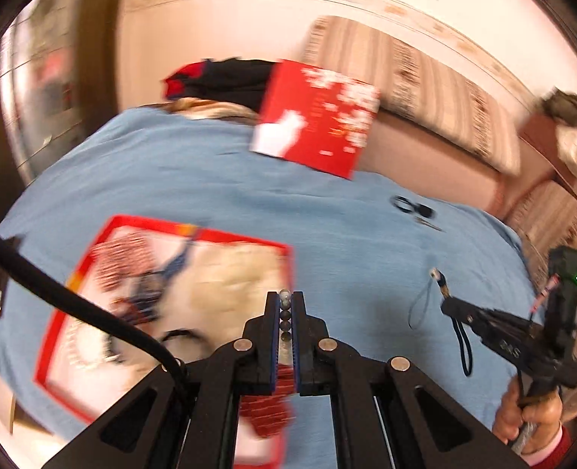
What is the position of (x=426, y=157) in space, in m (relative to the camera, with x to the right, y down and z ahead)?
(0.389, -0.217, 0.545)

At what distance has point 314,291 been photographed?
0.292 metres

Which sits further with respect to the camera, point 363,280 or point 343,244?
point 343,244

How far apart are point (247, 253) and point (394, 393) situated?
0.739 ft

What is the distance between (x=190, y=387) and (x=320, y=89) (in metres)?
0.532

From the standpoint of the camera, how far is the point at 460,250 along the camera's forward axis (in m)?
0.421

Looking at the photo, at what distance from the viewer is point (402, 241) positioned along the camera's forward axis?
39.1 cm

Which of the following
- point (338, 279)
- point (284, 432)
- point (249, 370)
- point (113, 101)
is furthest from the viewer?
point (113, 101)

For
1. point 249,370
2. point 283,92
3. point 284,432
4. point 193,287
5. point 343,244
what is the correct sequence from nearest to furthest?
point 249,370
point 284,432
point 193,287
point 343,244
point 283,92

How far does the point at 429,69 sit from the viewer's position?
0.449 meters

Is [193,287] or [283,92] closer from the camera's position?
[193,287]

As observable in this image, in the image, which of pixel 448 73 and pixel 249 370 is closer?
pixel 249 370

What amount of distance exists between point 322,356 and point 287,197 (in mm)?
333

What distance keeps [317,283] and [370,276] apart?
3.41 inches

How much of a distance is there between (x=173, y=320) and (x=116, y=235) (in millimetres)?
160

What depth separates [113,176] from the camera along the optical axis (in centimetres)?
35.7

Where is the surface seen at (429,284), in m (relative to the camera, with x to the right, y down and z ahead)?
(0.239, 0.084, 0.336)

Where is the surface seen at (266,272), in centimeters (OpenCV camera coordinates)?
(-2.4, 4.2, 25.2)

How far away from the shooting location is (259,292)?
0.758 feet

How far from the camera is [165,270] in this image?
0.817ft

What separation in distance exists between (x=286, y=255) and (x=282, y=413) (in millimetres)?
182

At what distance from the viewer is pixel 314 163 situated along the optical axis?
1.649 feet

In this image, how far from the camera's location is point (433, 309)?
30.5 centimetres
